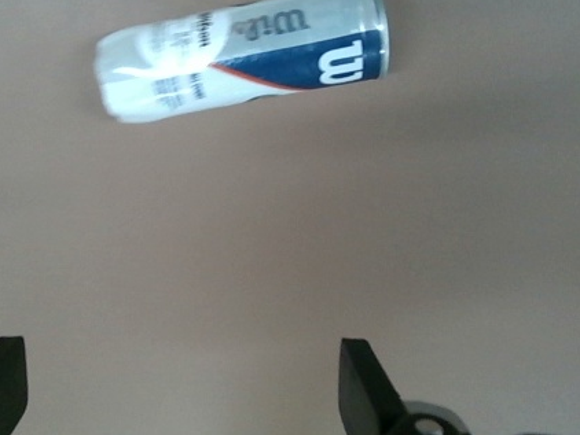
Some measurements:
Prompt: Set the gripper width for the can near (x=314, y=39): how wide is it? (Unit: metres)
Response: About 0.070 m.

Prompt: Quick question, how long is the can near (x=314, y=39)? (Unit: metres)
Response: About 0.212 m.

Prompt: What is the distance between the camera and the can near (x=314, y=39)? (Unit: metres)
Response: About 0.377 m.

